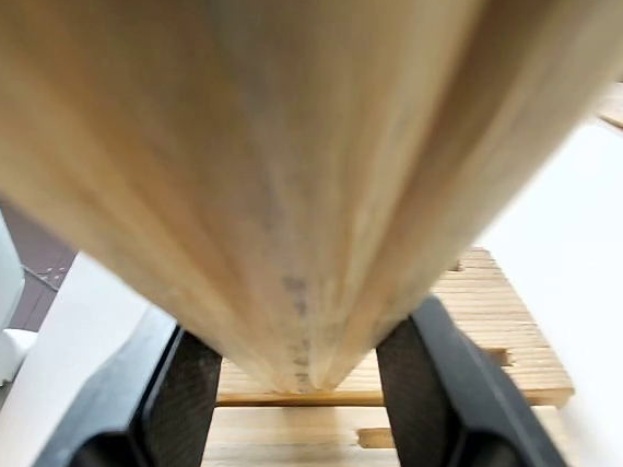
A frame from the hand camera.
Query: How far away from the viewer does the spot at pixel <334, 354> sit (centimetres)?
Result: Around 8 centimetres
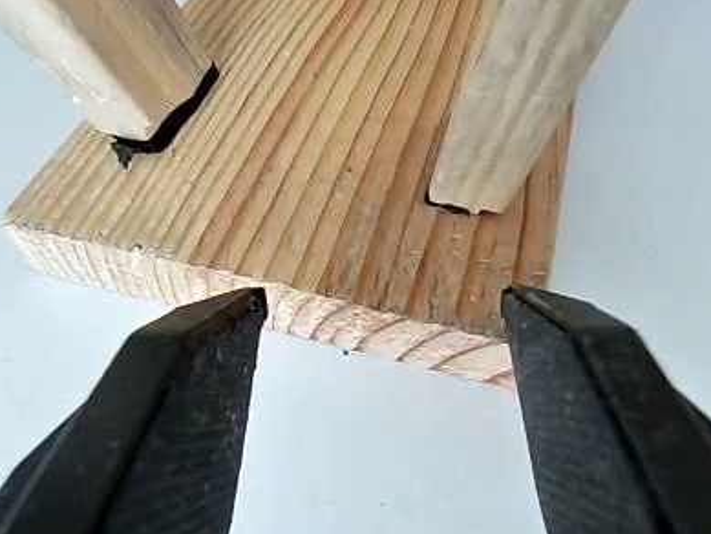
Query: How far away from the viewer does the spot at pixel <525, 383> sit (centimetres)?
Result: Around 9 centimetres
